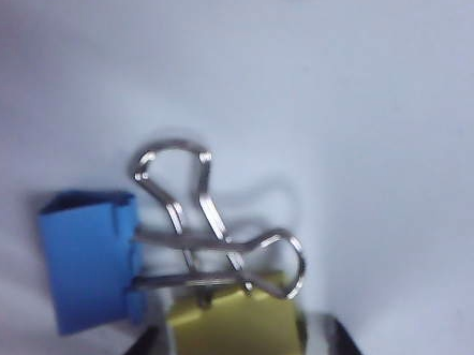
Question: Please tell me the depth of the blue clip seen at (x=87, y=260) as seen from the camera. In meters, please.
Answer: ~0.09 meters

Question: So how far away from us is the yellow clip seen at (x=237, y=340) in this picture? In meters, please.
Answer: ~0.09 meters

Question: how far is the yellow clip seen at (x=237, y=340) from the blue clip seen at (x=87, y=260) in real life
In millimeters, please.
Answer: ~32 millimeters

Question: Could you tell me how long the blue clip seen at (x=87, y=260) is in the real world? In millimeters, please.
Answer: ~26 millimeters

